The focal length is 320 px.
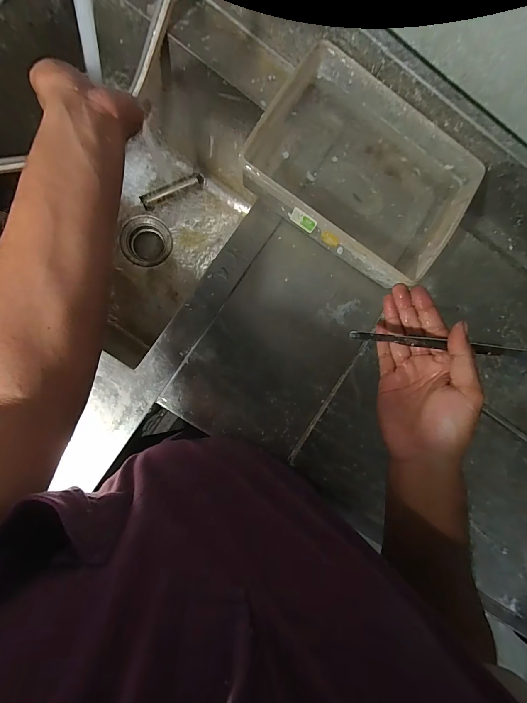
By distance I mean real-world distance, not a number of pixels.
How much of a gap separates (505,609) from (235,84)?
2.782 feet

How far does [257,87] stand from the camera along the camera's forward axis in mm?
448

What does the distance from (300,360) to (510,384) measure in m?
0.32

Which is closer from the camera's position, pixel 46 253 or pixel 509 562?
pixel 46 253

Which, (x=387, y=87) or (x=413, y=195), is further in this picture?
(x=413, y=195)

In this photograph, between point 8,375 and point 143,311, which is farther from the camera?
point 143,311

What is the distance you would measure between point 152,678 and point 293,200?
0.42 metres

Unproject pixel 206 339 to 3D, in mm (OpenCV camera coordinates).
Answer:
(-77, -16, 435)

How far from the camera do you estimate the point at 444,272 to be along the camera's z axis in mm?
456

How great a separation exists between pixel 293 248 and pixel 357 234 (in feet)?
0.29

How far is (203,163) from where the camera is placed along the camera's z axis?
71.9cm

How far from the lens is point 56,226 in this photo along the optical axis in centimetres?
23.7

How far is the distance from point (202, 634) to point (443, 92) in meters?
0.55

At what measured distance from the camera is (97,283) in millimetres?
260

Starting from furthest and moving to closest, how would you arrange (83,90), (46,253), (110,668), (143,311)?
(143,311) > (83,90) > (46,253) > (110,668)

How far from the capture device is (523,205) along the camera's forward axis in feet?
1.46

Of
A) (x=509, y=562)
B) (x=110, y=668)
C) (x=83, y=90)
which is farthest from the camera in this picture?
(x=509, y=562)

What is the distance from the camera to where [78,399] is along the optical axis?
0.25 meters

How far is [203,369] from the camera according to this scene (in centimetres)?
43.3

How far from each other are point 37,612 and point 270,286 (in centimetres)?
38.5

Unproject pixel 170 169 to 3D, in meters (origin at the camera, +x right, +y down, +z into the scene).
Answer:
(-0.209, -0.412, 0.721)

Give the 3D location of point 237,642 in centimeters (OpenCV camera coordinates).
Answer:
(-1.1, 12.7, 13.9)

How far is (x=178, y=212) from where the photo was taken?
0.73m
